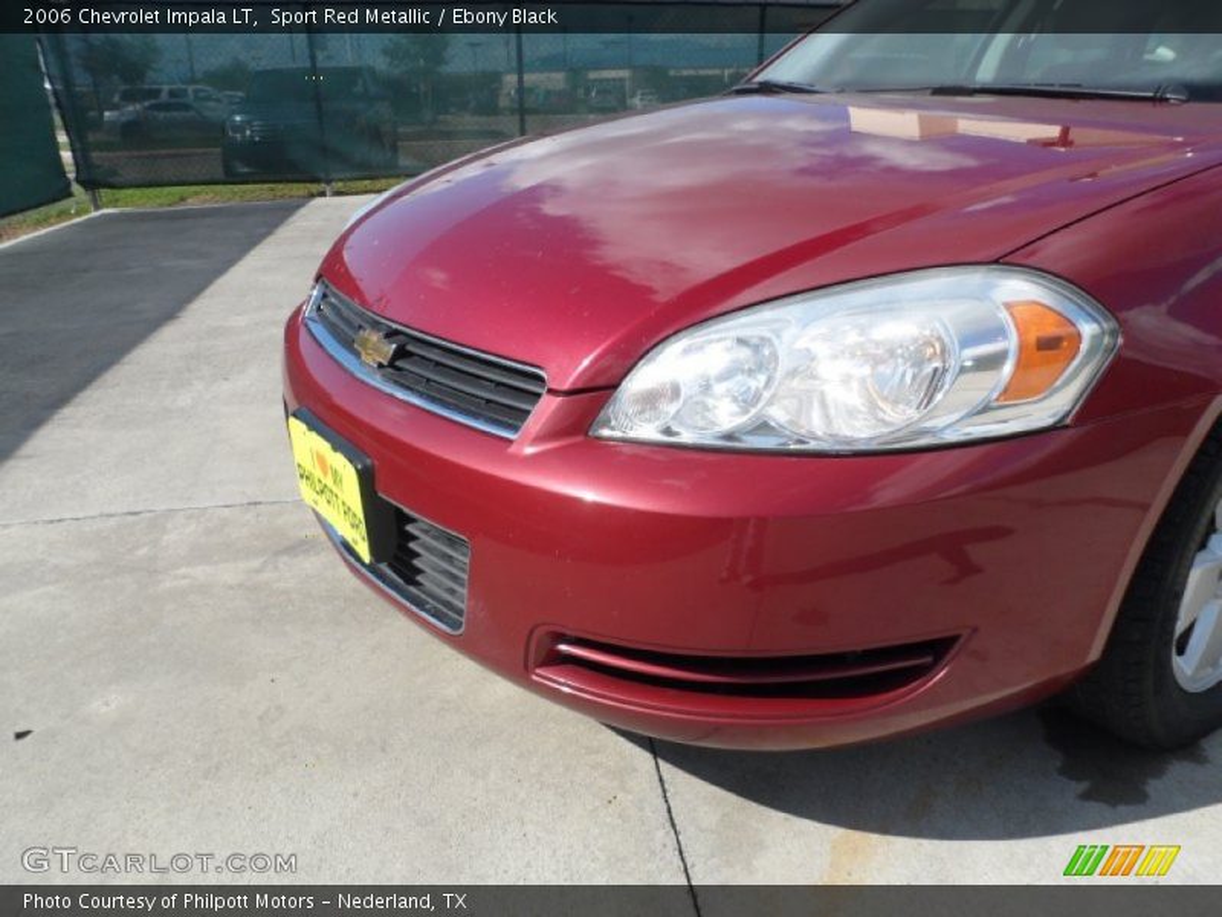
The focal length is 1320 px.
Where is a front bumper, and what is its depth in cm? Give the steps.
Location: (766, 557)
Opposite edges: (292, 404), (1117, 587)
Span in pixels = sqrt((1117 - 292)^2 + (587 - 404)^2) = 845 px
Physical span: about 94.6 cm
Depth = focal length * physical span / span in pixels = 1320 * 94.6 / 845 = 147.8 cm
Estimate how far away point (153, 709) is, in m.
1.967
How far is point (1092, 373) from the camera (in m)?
1.450
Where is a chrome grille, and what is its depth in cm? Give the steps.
Location: (431, 369)
Opposite edges: (309, 314), (529, 411)
Span in pixels = sqrt((529 - 309)^2 + (411 - 314)^2) = 240 px
Physical span: about 30.3 cm
Depth = focal length * physical span / span in pixels = 1320 * 30.3 / 240 = 166.7 cm
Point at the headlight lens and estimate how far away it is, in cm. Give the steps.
Location: (876, 364)
Opposite edges: (610, 401), (1114, 332)
Span in pixels = sqrt((1114 - 610)^2 + (401 - 332)^2) = 509 px
Physical span: about 56.6 cm
Depth = focal length * physical span / span in pixels = 1320 * 56.6 / 509 = 146.8 cm
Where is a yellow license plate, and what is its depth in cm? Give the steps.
Location: (330, 486)
Opposite edges: (294, 417), (368, 561)
Span in pixels = sqrt((368 - 294)^2 + (561 - 417)^2) = 162 px
Physical span: about 22.1 cm
Depth = focal length * physical span / span in pixels = 1320 * 22.1 / 162 = 180.1 cm
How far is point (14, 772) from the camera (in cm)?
185.5
